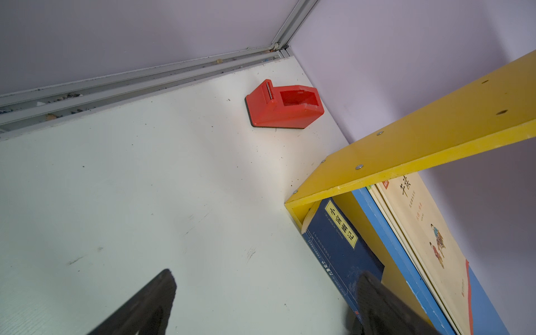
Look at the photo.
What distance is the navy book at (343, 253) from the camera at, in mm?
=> 361 mm.
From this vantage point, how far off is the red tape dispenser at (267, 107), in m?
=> 0.322 m.
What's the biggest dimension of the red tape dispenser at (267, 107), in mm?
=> 155 mm.
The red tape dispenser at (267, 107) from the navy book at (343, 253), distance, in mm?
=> 292 mm.
